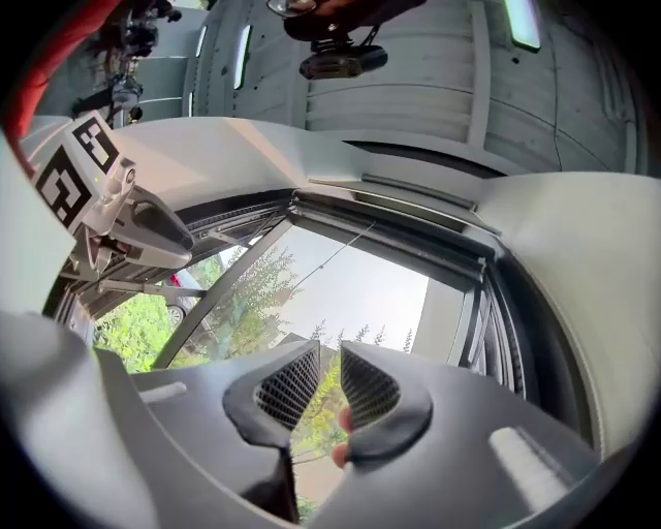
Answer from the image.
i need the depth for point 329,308 39.6 centimeters
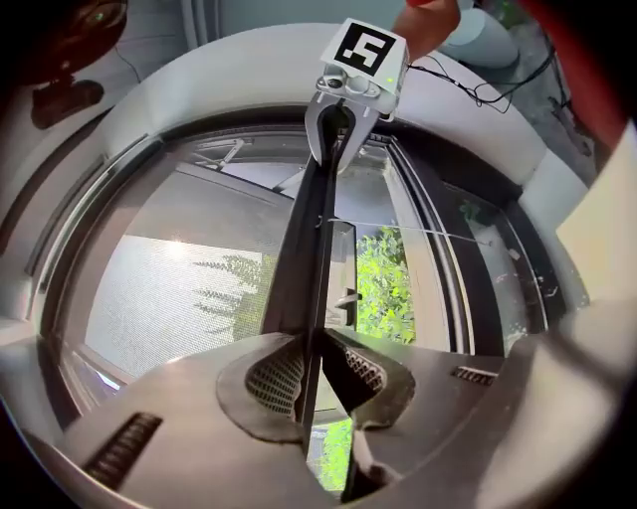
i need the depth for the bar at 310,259 12.0 centimeters
